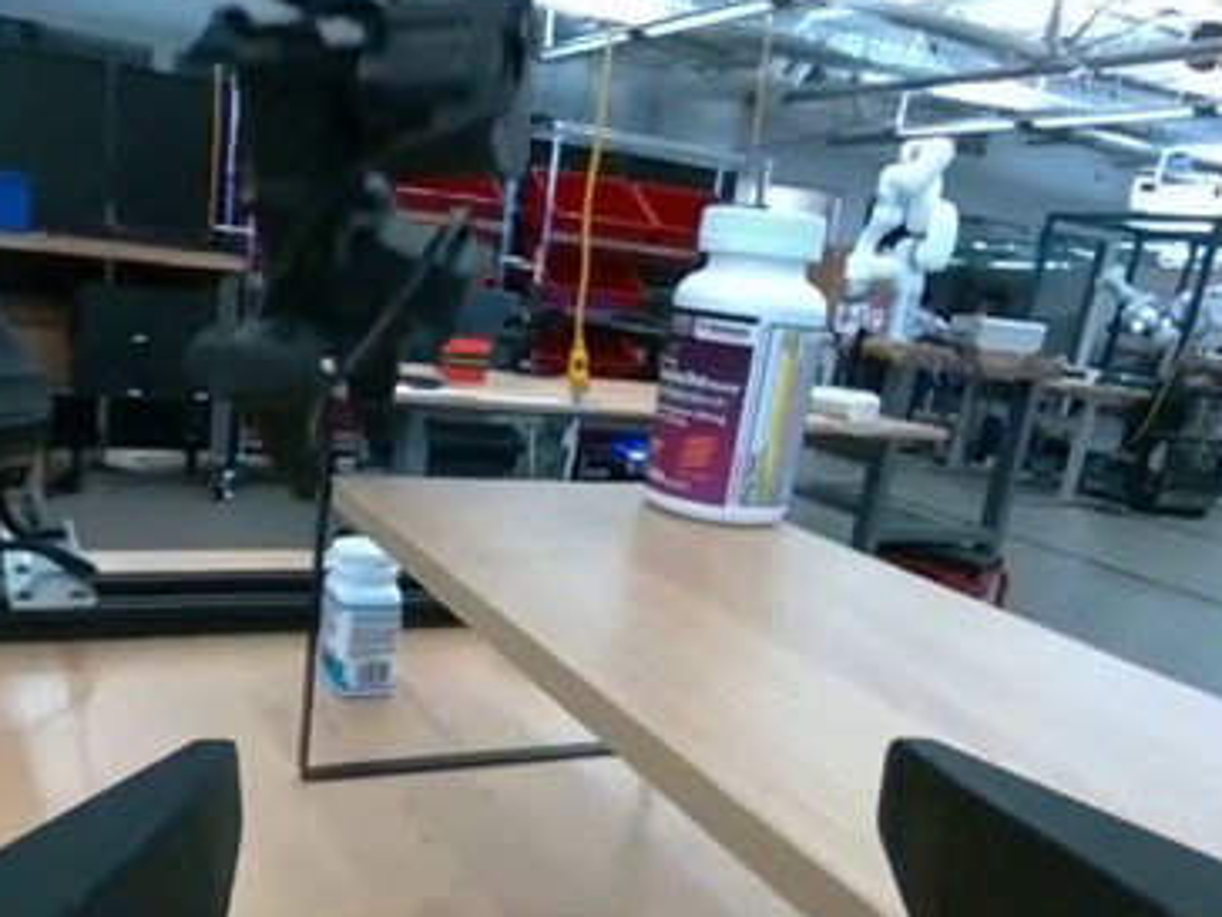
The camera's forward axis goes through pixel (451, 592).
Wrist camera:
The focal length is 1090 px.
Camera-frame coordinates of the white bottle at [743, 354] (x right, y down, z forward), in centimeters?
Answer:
(12.0, -9.8, 45.0)
